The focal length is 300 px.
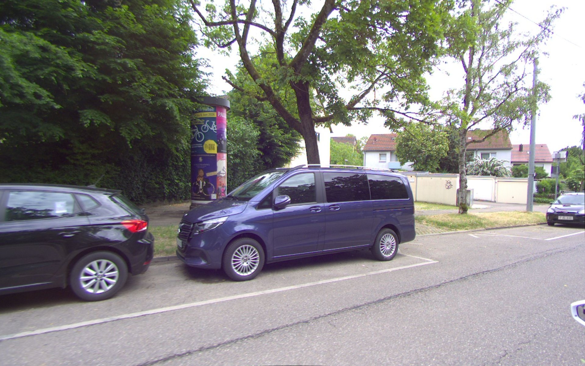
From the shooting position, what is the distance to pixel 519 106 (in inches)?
495

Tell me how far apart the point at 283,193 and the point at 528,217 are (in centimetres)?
1488

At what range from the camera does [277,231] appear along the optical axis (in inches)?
202

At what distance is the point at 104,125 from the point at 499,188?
33.8 m

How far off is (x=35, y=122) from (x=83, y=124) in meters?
1.32

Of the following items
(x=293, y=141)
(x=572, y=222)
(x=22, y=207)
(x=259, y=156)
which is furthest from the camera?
(x=259, y=156)

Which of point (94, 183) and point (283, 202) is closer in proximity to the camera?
point (283, 202)

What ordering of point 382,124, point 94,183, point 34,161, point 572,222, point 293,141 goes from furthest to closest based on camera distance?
point 293,141 > point 572,222 > point 382,124 > point 94,183 > point 34,161

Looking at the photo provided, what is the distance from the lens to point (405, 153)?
41105mm

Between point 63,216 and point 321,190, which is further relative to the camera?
point 321,190

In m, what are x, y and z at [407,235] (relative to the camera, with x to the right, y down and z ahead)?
(2.55, 1.10, 6.78)

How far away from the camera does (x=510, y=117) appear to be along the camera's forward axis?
13.9 meters

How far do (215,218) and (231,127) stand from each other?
12722 mm

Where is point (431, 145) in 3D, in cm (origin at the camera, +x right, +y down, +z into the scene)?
(1702, -476, 3722)

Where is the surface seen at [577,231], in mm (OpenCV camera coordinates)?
(11025, 1714, 11711)

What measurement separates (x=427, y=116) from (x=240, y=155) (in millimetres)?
9839

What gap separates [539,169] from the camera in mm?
53559

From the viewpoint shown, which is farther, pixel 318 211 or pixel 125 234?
pixel 318 211

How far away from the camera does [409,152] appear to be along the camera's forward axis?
3873cm

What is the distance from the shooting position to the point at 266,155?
20.6 m

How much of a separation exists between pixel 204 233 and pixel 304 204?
1780 millimetres

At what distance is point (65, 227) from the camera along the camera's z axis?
12.2ft

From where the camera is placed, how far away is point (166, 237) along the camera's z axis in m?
6.95
